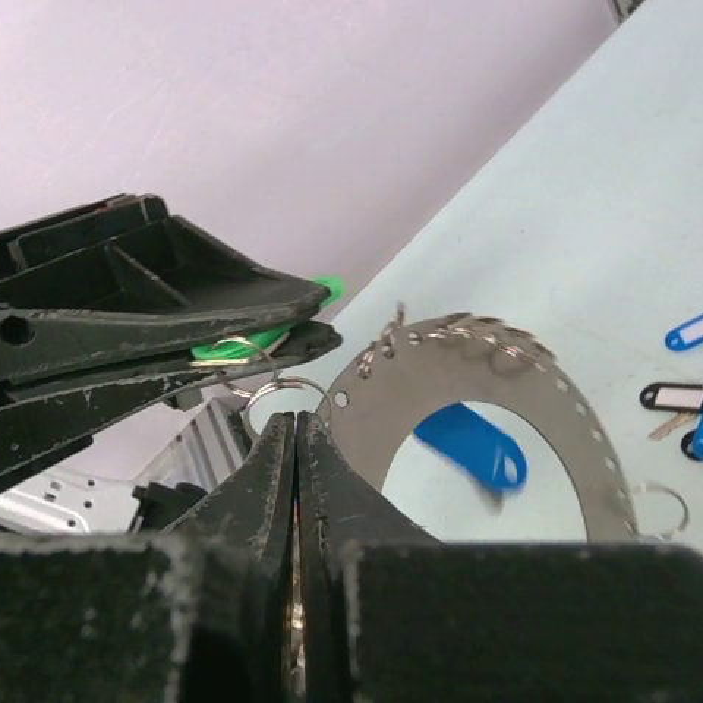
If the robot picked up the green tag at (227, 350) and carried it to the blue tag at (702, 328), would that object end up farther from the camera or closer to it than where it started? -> farther
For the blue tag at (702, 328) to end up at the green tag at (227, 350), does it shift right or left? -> left
